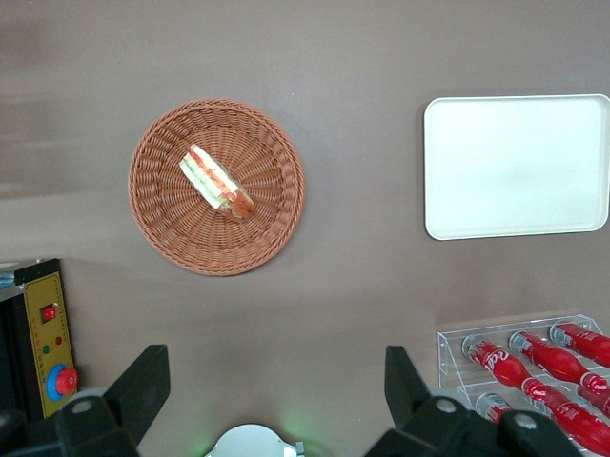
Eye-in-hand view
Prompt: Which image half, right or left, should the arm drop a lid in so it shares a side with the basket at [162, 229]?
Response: left

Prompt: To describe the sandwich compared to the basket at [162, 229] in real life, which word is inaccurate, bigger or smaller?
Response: bigger

